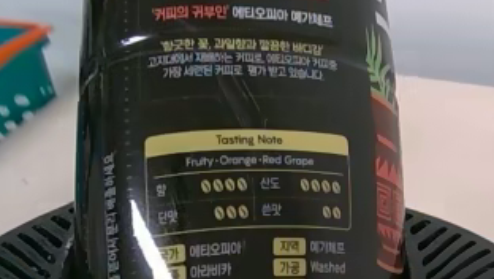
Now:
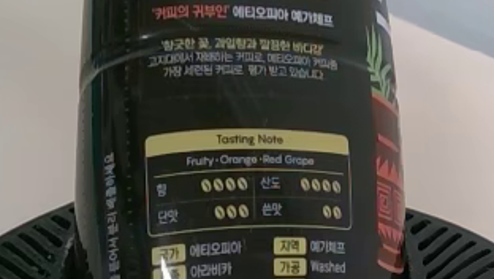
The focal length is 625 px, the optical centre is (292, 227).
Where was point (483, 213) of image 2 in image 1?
out of view
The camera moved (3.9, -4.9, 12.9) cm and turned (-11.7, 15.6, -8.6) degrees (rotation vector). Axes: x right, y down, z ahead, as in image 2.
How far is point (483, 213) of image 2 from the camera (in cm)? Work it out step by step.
In image 1: out of view, so can't triangulate
Depth ≈ 25.8 cm
